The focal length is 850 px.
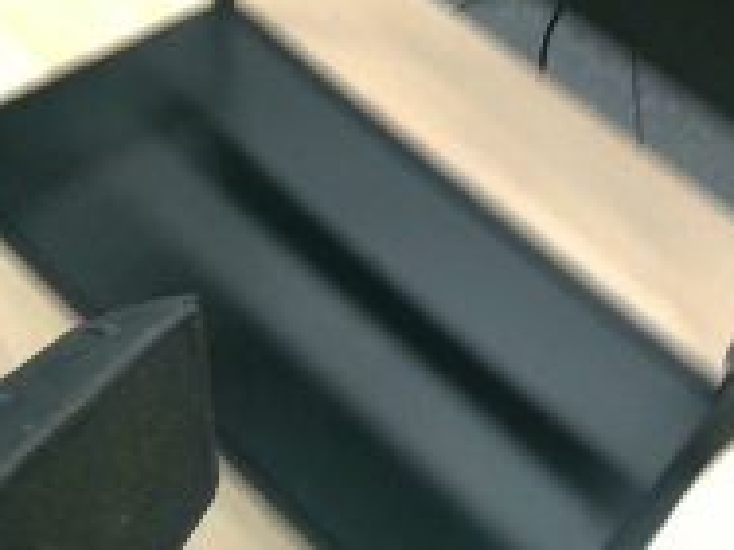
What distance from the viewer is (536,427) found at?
423 mm

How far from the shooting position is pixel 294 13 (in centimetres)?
59.7

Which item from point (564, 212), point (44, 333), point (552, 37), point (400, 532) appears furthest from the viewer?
point (552, 37)

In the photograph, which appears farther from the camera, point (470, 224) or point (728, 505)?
point (470, 224)

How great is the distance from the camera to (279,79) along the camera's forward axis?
545 mm

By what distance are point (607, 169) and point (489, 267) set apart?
0.125m

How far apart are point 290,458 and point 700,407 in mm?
212

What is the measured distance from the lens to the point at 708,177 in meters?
1.385

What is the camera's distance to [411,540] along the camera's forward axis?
15.46 inches

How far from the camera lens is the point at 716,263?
502 millimetres

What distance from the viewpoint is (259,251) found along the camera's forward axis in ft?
1.555

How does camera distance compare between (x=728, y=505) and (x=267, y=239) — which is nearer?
(x=728, y=505)

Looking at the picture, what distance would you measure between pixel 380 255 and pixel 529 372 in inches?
4.15

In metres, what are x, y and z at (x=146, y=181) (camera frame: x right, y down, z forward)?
(-0.116, -0.051, 0.494)

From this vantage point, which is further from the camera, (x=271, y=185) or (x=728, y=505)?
(x=271, y=185)

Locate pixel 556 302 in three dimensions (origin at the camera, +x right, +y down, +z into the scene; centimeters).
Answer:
(10.6, 1.5, 46.7)

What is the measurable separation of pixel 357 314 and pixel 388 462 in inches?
3.28

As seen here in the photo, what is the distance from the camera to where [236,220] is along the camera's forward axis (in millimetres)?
484

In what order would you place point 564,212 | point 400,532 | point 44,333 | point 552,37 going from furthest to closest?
point 552,37 → point 564,212 → point 44,333 → point 400,532

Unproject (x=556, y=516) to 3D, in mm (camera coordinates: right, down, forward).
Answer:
(91, 116, 397)

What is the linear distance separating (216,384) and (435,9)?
327mm

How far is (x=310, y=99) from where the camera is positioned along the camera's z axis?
0.538 metres

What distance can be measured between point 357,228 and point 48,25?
23.9cm
